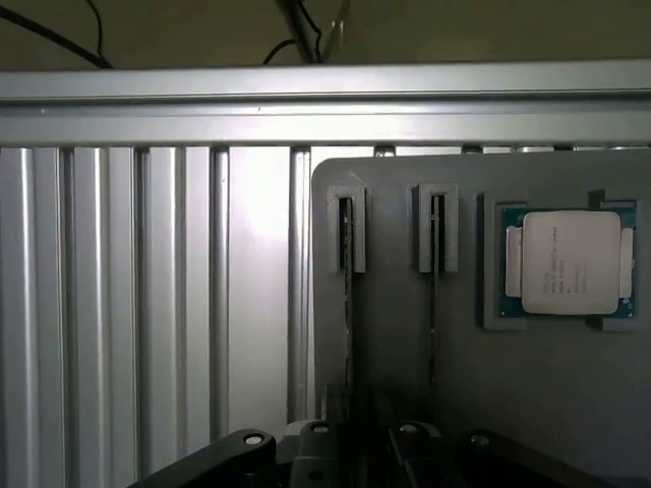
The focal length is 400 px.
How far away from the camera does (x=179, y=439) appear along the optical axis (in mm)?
203

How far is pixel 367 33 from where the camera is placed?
1.024m

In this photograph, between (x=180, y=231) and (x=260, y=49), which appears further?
(x=260, y=49)

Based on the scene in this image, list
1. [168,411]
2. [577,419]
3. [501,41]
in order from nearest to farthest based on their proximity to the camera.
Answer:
[577,419], [168,411], [501,41]

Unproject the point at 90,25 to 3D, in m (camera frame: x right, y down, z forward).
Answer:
(-0.641, -0.610, 1.081)

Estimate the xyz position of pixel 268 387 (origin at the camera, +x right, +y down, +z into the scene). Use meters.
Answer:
(-0.028, 0.069, 0.197)

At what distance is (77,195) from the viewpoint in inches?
7.96

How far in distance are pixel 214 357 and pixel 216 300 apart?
0.095ft

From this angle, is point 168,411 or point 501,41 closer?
point 168,411

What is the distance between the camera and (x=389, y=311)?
180mm

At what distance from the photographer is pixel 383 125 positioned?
18.6 cm

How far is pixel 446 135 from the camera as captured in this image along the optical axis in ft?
0.599

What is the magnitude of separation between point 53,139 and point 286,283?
0.139m

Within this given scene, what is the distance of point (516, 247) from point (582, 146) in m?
0.060

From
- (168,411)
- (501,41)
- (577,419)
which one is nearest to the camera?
(577,419)

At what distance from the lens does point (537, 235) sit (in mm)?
161

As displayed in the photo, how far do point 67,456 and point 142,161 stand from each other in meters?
0.161

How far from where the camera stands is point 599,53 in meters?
0.978

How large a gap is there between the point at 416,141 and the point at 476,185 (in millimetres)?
34

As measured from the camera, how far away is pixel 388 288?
0.179m

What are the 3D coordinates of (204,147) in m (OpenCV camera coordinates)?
(-0.058, -0.049, 0.195)

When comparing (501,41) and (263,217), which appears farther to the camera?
(501,41)

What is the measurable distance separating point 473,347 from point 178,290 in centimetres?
14.3
